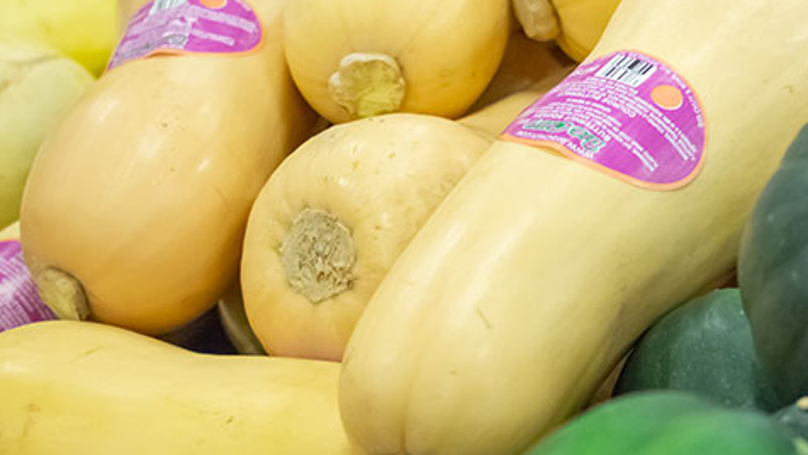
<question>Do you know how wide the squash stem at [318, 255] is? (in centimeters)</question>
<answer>2.7 cm</answer>
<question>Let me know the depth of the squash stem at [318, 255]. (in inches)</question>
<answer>26.6 in</answer>
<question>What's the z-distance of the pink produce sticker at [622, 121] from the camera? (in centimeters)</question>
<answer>62.0 cm</answer>
